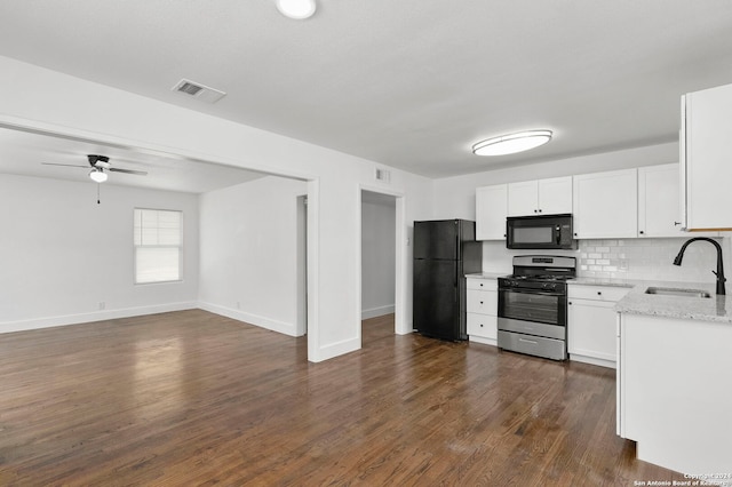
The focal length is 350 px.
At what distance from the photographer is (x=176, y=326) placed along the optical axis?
6.00 metres

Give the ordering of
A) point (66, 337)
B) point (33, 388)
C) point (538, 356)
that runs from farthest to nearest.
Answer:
point (66, 337), point (538, 356), point (33, 388)

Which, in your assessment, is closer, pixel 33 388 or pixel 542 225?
pixel 33 388

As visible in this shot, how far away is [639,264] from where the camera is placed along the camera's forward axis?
4.12m

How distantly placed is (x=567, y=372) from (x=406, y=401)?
6.29ft

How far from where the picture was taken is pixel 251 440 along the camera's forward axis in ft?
7.97

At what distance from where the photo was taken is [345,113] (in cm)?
311

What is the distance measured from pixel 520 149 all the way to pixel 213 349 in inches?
177

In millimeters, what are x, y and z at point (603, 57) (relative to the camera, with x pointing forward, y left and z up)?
(2184, -1479, 1158)

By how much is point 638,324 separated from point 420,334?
11.2 feet

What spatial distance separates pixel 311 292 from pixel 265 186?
2.59 meters

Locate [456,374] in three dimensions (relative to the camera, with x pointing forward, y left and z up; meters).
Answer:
(3.64, -0.95, -1.36)

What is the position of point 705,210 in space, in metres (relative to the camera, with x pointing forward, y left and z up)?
(2.01, -1.94, 0.19)

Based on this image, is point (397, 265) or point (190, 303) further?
point (190, 303)

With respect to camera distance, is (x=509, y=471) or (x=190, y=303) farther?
(x=190, y=303)

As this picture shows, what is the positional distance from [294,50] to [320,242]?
229cm

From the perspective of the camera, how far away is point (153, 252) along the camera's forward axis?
23.7ft

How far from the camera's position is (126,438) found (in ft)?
8.11

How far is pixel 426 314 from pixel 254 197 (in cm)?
354

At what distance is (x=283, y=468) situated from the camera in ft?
6.97

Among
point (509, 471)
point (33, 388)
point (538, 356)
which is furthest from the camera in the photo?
point (538, 356)

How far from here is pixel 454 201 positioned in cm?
571

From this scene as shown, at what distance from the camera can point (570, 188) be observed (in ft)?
14.0
